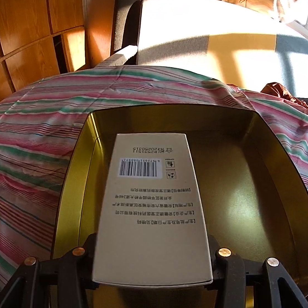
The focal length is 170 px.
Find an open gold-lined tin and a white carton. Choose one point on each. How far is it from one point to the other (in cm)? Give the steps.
Open gold-lined tin: pixel (287, 179), depth: about 18.1 cm
White carton: pixel (152, 202), depth: about 8.9 cm
Difference across the image: about 19.1 cm
Depth difference = 18.1 - 8.9 = 9.2 cm
Total distance = sqrt(difference across the image^2 + depth difference^2) = sqrt(19.1^2 + 9.2^2) = 21.2 cm
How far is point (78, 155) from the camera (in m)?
0.191
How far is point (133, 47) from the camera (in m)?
0.742
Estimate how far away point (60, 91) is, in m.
0.394
